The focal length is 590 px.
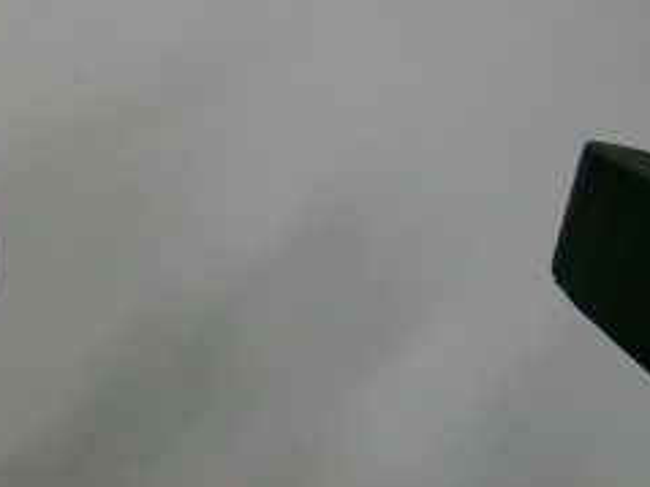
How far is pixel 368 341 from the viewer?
0.528ft

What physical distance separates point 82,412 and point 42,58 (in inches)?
4.47

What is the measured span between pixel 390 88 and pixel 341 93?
0.017m

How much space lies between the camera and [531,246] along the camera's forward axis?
183mm

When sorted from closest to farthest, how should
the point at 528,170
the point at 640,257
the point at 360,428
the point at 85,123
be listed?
1. the point at 640,257
2. the point at 360,428
3. the point at 85,123
4. the point at 528,170

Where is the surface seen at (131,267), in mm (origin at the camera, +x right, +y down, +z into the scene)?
(-53, 7, 156)

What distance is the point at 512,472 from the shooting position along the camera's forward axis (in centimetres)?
15.5

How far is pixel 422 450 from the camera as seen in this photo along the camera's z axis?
15.2 centimetres

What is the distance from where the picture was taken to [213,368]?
5.88 inches

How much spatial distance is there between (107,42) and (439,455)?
158mm

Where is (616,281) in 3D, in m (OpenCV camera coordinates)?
(0.039, 0.005, 0.088)

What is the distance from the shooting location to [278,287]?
0.531 feet

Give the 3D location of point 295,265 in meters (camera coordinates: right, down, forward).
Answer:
(-0.009, 0.006, 0.165)

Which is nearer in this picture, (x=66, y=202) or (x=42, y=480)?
(x=42, y=480)

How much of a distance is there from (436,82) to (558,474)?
12.1 cm

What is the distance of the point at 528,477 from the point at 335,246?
0.074 metres

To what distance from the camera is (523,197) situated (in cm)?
19.0

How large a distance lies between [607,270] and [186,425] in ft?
0.324

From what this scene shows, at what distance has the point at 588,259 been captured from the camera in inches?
3.65

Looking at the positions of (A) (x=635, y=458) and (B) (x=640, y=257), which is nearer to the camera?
(B) (x=640, y=257)

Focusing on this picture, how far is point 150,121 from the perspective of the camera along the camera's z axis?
176 millimetres

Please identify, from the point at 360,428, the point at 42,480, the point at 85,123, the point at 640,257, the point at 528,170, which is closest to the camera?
the point at 640,257

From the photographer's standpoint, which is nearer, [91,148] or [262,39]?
[91,148]
